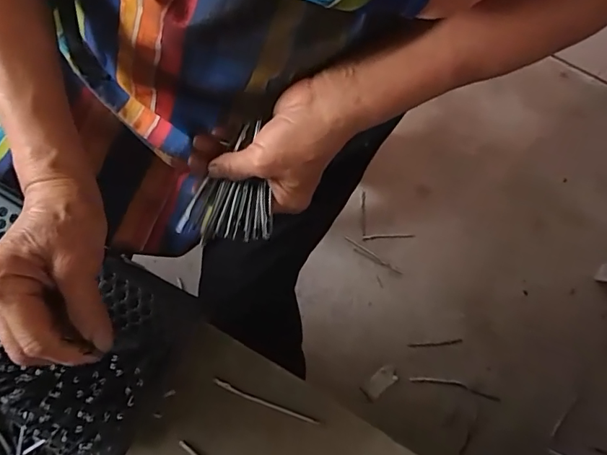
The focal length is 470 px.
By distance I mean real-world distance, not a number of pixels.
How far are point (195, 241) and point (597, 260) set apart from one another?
2.826ft

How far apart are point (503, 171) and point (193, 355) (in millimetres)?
807

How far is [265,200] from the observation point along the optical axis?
34.7 centimetres

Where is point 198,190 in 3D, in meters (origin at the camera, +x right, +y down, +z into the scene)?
(-0.086, -0.031, 0.368)

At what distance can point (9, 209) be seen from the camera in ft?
1.197

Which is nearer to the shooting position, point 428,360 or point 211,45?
point 211,45

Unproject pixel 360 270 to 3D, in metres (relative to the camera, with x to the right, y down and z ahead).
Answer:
(0.110, 0.083, 0.981)

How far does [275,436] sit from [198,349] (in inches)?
4.25

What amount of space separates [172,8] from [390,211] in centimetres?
77.2

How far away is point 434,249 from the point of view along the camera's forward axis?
998mm

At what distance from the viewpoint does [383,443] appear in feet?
1.457

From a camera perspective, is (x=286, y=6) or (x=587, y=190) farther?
(x=587, y=190)

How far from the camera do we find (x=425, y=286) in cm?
98.9

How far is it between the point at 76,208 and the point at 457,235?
85.7 cm

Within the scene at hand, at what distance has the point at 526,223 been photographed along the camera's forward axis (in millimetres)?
1016

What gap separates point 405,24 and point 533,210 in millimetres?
813

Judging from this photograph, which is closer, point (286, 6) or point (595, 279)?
point (286, 6)

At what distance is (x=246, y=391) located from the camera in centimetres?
45.3

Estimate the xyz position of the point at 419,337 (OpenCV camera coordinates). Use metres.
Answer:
(0.223, 0.214, 0.976)

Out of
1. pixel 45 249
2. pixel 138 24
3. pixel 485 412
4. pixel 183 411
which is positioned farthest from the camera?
pixel 485 412

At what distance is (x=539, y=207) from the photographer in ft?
3.340

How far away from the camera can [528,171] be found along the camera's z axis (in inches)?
40.19

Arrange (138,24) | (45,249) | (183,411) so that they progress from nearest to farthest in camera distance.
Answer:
(45,249) → (138,24) → (183,411)
